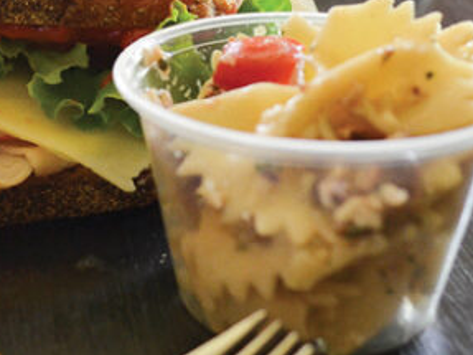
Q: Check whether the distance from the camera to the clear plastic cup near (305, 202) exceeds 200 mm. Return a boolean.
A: True
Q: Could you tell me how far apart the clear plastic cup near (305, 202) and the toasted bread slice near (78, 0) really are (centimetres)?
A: 8.2 cm.
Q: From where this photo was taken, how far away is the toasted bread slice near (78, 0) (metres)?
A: 0.332 m.
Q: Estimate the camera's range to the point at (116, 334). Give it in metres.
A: 0.283 m.
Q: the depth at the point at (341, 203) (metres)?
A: 0.264 m.
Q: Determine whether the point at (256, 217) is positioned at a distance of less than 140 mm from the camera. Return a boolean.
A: False
